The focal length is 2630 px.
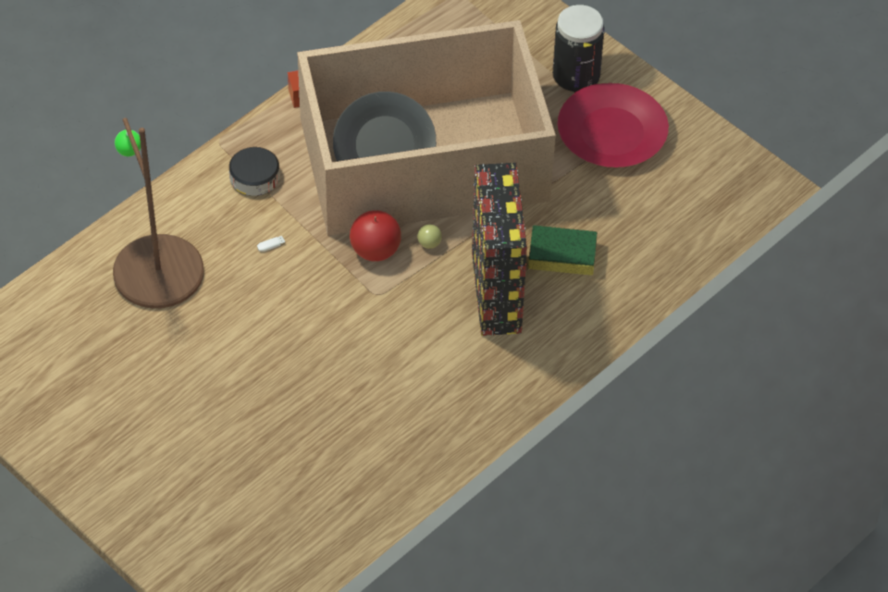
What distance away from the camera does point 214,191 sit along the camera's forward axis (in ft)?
14.511

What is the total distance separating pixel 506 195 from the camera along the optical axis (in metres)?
4.132

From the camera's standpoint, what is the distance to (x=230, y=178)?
441.5 centimetres

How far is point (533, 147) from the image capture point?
429.5 centimetres

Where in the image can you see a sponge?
(562, 250)

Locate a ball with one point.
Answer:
(126,143)

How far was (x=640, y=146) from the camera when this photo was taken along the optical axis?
448.5cm

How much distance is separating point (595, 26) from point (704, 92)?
1.202 meters

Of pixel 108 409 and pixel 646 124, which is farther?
pixel 646 124

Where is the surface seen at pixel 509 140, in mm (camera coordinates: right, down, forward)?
(106, -253, 4274)

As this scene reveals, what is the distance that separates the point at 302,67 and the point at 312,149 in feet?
0.456

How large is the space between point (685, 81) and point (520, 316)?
1.568m

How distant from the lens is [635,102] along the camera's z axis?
14.886 feet

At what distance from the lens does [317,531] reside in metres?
4.020

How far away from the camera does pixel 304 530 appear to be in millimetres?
4021

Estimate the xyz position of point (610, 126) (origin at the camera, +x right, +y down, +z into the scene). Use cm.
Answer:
(28.5, -29.1, 451.4)

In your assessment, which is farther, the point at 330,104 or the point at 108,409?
the point at 330,104

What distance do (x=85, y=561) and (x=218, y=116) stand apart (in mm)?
1118
